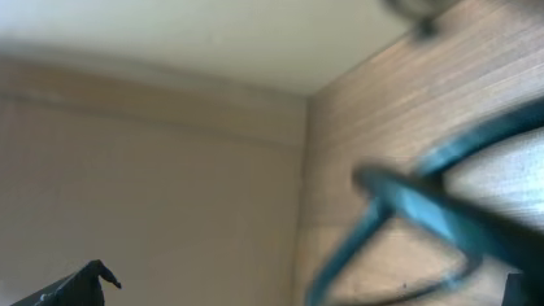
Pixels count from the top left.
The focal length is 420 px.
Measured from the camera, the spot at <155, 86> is 0.819 m away.
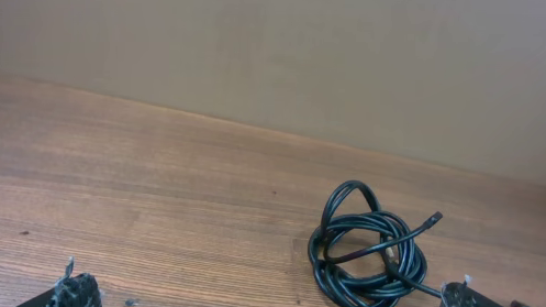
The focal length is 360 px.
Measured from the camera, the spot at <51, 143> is 0.431 m away.
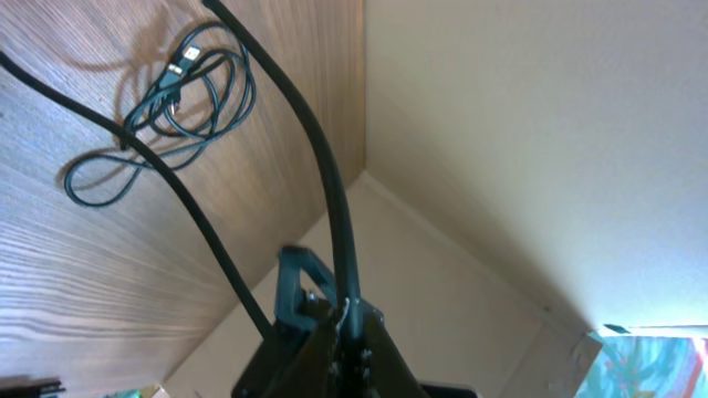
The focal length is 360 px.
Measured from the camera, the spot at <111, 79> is 0.322 m away.
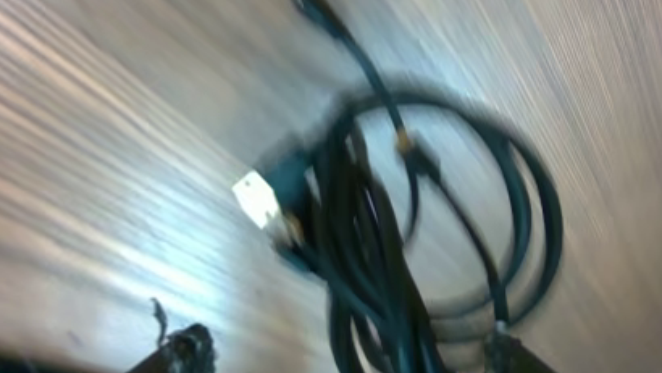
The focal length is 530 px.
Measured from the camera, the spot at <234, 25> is 0.257 m away.
